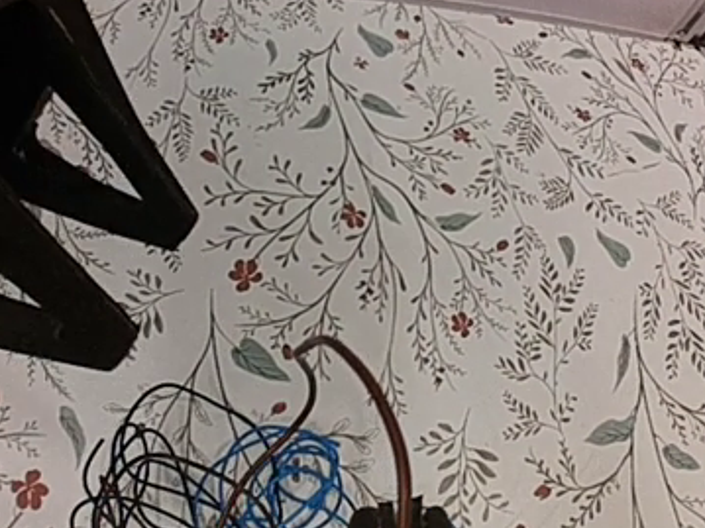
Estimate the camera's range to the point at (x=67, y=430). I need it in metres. Approx. 0.306 metres
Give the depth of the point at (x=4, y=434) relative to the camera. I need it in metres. Approx. 0.297 metres
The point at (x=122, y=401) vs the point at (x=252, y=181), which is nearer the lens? The point at (x=122, y=401)
